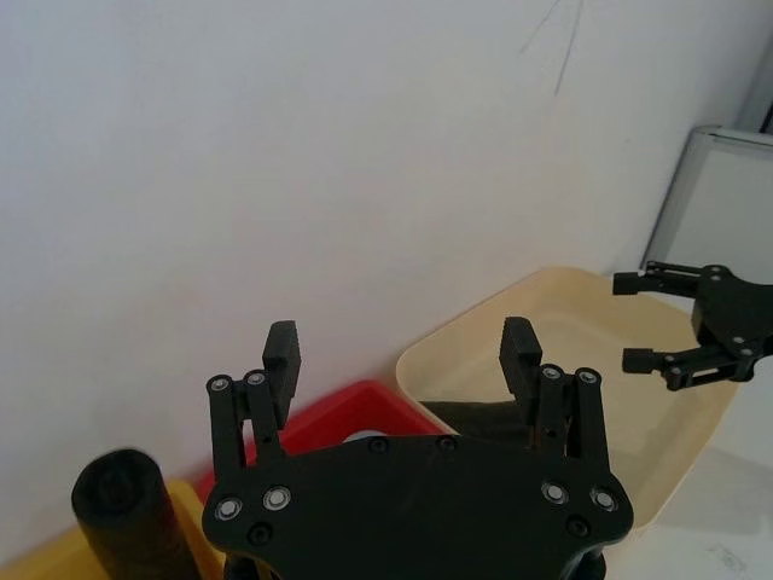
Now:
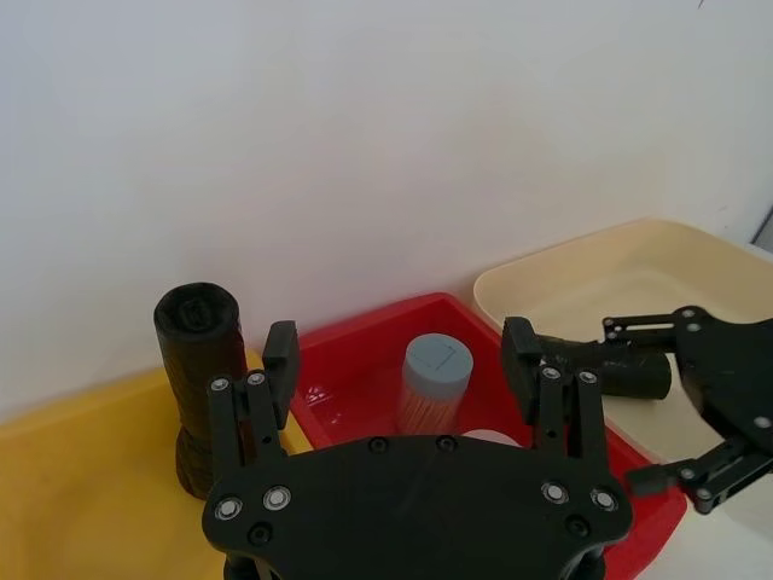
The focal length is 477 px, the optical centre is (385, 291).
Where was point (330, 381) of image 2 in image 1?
hidden
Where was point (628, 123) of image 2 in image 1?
[514, 199]
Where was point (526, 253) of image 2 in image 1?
[440, 325]
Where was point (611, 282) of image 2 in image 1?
hidden
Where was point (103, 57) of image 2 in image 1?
out of view
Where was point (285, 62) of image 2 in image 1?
[181, 221]
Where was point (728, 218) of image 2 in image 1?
[616, 252]
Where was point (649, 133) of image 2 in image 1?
[533, 202]
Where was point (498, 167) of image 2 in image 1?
[402, 260]
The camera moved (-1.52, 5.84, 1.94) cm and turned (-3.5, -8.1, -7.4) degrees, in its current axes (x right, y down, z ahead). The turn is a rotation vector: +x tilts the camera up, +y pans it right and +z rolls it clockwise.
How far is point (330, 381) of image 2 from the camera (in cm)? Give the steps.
Same point in image 1: hidden, so can't triangulate
Estimated depth ~ 41.2 cm
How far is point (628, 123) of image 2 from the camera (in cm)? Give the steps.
Same point in image 1: (514, 199)
Lens distortion: small
With the camera's turn undone = (514, 199) rotated by (3.5, 8.1, 7.4) degrees = (606, 186)
Disparity in y = 186 - 123 = 63 px
Pixels from centre = 186 - 291 = -105 px
Depth = (focal length * move down - pixels from centre * move ahead) / disparity = (477 * 5.84 - (-105) * 1.94) / 63 = (2785.68 - (-203.7)) / 63 = 2989.38 / 63 = 47.5 cm
